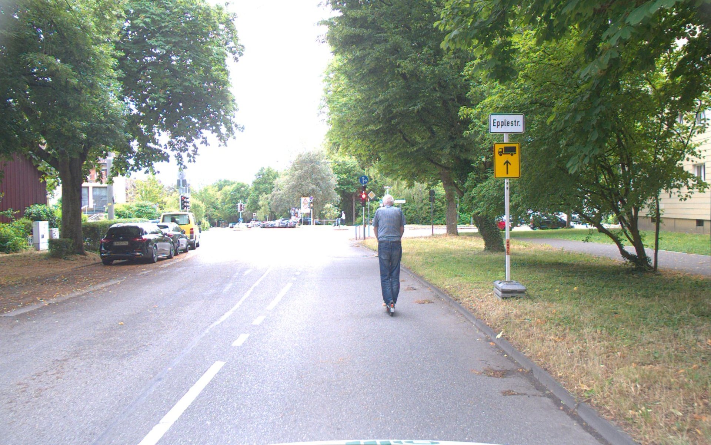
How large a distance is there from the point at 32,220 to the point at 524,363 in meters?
29.9

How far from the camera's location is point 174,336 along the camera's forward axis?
7.72m

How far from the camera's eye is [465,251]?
21833 millimetres

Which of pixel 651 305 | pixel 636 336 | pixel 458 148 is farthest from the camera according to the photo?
pixel 458 148

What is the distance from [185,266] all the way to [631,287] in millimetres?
14245

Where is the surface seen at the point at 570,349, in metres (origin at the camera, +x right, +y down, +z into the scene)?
(2.15, 1.28, 6.14)

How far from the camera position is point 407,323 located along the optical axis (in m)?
8.79

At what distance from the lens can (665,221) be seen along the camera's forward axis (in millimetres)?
13019

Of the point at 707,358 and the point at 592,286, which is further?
the point at 592,286

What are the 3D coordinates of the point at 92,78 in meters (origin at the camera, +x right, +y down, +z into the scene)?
(-5.55, -2.76, 12.36)

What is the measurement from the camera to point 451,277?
13.8 m

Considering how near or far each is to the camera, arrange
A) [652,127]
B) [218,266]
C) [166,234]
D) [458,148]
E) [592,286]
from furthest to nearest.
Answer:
[166,234] → [218,266] → [458,148] → [652,127] → [592,286]

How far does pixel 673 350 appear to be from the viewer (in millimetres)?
5686

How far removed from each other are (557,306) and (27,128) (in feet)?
40.6

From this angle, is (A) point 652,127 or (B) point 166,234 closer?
(A) point 652,127

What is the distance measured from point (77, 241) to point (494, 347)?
19.4m

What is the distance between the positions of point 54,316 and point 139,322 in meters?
1.67

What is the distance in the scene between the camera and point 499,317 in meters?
8.29

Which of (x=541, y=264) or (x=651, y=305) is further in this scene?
(x=541, y=264)

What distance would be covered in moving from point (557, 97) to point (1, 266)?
1796 cm

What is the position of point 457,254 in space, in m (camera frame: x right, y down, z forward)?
(3.29, 1.16, 20.43)

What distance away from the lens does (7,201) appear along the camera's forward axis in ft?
101

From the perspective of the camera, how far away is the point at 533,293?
1052cm
